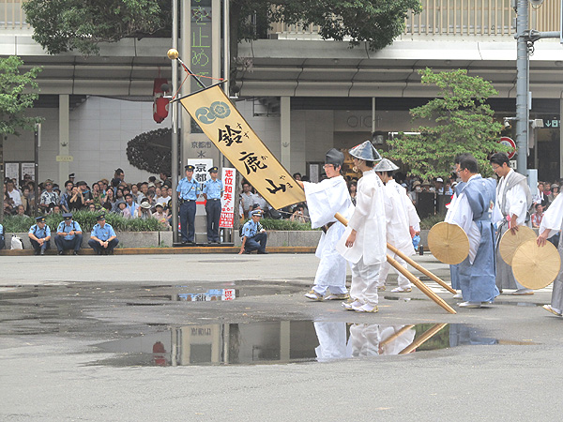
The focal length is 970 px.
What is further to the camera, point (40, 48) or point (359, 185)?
point (40, 48)

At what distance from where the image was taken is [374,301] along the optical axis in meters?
11.2

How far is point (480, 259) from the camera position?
474 inches

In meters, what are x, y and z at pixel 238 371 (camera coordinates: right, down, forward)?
(-0.32, 1.21, 7.34)

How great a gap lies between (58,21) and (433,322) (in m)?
21.9

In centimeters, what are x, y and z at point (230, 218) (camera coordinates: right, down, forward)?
(-134, 21, 2548)

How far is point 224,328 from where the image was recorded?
31.8ft

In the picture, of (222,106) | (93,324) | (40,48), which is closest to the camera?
(93,324)

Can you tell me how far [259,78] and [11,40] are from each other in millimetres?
8270

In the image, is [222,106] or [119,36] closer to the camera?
[222,106]

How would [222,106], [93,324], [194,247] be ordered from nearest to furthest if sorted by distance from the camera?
[93,324], [222,106], [194,247]

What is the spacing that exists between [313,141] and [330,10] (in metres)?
6.67

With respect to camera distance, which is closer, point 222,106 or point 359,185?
point 359,185

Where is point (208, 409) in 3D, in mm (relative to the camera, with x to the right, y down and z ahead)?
(-454, 1240, 6082)

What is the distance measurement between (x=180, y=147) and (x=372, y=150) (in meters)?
14.7

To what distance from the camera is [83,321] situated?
10281mm

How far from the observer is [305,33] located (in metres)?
33.2

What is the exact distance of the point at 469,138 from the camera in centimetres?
2839

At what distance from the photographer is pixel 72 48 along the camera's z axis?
1200 inches

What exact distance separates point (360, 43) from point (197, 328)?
2457 centimetres

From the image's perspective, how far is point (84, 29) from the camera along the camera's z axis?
92.4 feet

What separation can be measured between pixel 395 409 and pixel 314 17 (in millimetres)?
25186

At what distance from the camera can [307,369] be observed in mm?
7488
